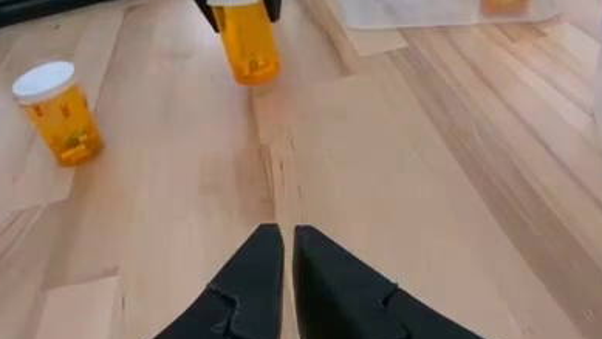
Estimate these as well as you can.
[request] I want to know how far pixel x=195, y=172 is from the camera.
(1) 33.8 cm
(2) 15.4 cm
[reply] 1
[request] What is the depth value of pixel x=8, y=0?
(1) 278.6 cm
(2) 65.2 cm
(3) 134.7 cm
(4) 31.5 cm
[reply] 2
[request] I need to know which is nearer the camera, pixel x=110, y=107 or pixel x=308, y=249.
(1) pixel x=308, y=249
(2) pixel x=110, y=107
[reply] 1
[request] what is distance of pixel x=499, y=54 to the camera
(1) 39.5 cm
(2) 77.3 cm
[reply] 1
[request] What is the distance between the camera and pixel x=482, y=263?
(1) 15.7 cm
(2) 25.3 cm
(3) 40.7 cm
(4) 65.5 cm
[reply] 2
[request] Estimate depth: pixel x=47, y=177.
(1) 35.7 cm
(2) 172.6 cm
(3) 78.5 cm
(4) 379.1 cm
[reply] 1
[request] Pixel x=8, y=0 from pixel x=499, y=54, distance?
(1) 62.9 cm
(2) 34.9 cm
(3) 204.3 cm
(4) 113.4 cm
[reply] 1
